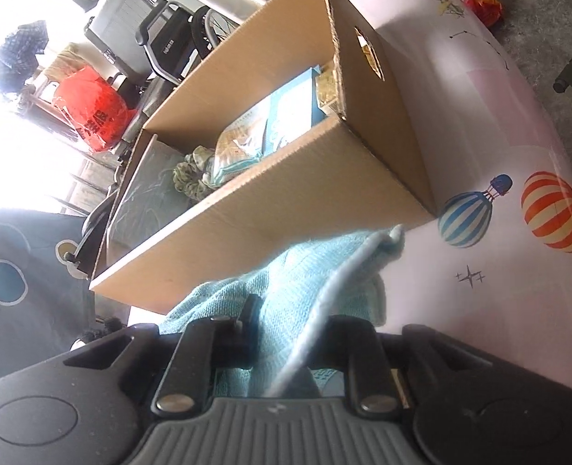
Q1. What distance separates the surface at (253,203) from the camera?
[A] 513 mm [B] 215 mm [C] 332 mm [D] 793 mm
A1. B

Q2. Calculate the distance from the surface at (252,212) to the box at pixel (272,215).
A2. 14 mm.

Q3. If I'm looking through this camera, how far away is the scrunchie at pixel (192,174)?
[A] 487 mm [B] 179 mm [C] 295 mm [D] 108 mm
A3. A

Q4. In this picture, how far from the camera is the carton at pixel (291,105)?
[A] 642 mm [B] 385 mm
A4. B

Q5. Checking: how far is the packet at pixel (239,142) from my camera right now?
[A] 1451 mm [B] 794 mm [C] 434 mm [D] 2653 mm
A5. C

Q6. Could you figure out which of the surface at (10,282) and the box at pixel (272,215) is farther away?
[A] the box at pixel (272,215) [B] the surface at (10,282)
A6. B

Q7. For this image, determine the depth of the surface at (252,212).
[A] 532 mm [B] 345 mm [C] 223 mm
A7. C

